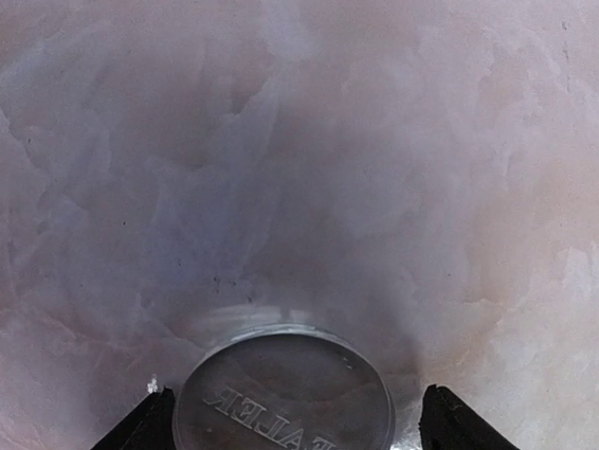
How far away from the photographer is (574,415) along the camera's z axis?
106mm

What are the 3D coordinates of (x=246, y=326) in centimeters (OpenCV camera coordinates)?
(-1.4, 2.7, 9.7)

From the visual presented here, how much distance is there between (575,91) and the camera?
0.343 ft

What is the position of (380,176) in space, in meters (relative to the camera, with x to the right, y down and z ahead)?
(0.022, -0.013, 0.099)

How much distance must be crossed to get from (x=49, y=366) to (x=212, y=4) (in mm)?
121

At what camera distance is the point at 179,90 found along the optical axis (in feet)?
0.311

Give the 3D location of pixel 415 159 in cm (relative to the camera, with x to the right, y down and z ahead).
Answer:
(3.2, -1.8, 10.0)

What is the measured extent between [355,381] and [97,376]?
0.246ft

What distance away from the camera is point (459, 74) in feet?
0.331

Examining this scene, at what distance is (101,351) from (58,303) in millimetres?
19

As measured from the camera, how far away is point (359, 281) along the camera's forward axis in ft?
0.324

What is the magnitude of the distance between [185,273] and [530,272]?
0.104 metres

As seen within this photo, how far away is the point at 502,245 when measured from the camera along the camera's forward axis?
4.02 inches

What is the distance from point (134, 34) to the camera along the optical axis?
0.094 meters

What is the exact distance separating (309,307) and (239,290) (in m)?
0.019

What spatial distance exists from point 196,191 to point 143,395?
6.1 centimetres

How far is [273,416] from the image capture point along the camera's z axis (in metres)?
0.094

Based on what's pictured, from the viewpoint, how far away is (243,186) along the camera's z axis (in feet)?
0.316
